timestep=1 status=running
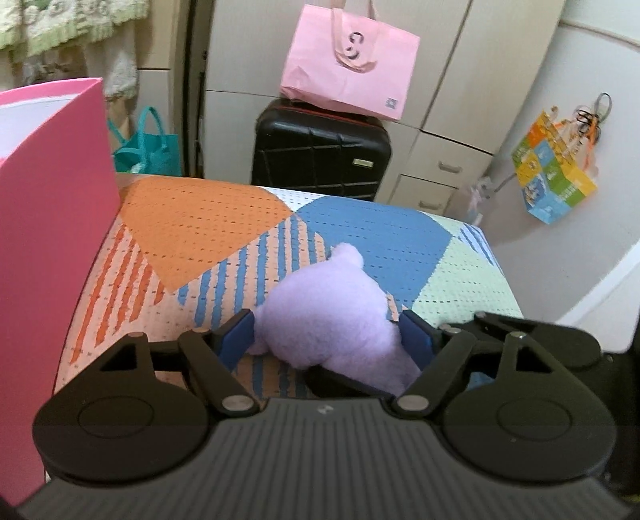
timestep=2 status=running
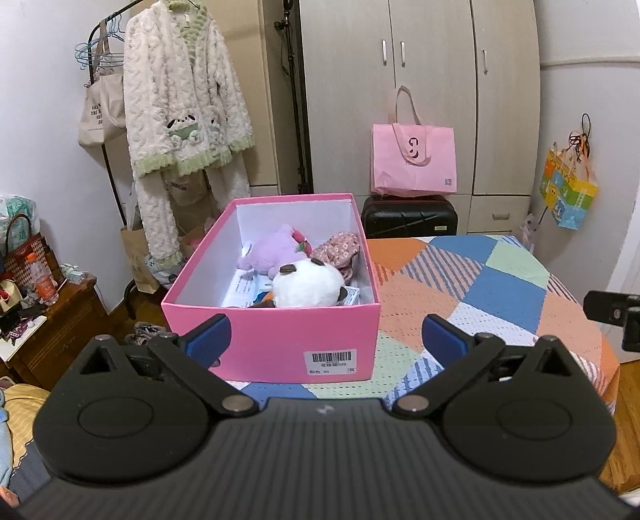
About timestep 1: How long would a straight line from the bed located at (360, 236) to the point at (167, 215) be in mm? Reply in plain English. The point at (167, 215) lies at a distance from the bed located at (360, 236) of about 155mm.
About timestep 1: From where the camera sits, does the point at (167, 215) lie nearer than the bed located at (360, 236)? yes
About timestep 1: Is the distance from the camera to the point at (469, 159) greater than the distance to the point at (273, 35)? yes
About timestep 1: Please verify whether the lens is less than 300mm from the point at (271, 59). no
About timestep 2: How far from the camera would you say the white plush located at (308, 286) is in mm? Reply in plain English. From where the picture was taken, the white plush located at (308, 286) is about 317mm away.
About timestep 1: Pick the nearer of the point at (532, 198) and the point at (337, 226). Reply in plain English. From the camera's viewpoint, the closer of the point at (532, 198) and the point at (337, 226) is the point at (337, 226).
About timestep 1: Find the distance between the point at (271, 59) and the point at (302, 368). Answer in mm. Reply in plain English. A string stretched from the point at (271, 59) to the point at (302, 368) would measure 820mm.
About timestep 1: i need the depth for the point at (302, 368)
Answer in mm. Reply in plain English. Measured from the camera, the point at (302, 368) is 143mm away.
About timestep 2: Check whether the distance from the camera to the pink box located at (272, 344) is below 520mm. yes
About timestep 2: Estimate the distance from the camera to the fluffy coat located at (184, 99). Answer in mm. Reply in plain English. The fluffy coat located at (184, 99) appears at a camera distance of 794mm.
